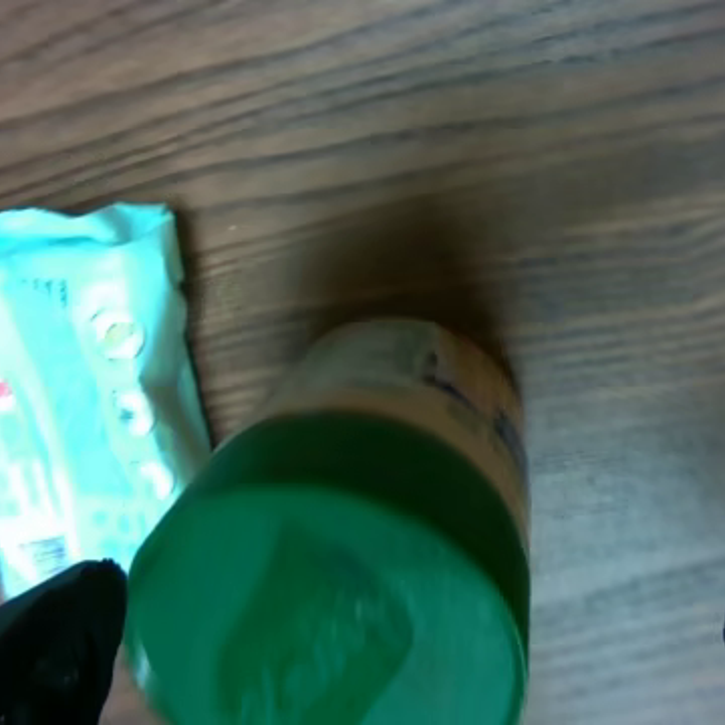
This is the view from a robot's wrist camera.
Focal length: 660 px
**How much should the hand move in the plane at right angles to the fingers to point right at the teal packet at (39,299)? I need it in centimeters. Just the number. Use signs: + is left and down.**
(9.1, -2.1)

